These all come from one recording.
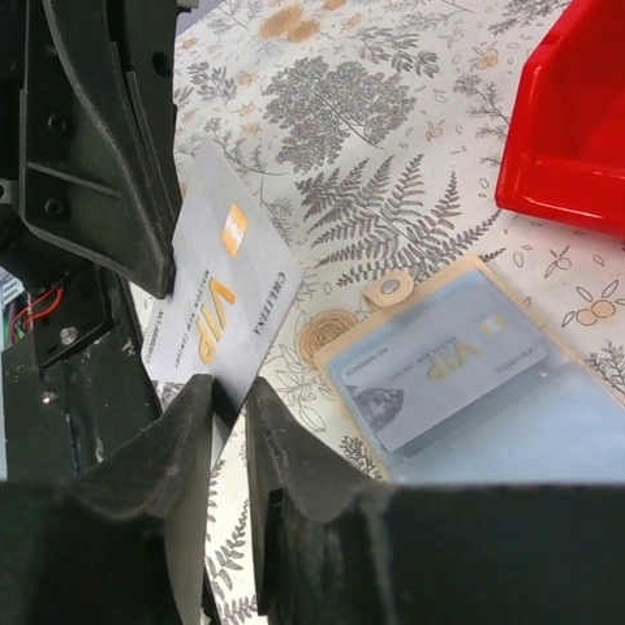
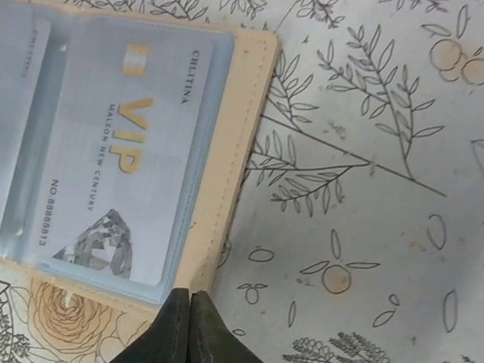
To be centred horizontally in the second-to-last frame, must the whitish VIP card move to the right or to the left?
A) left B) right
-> A)
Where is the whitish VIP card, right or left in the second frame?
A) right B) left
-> B)
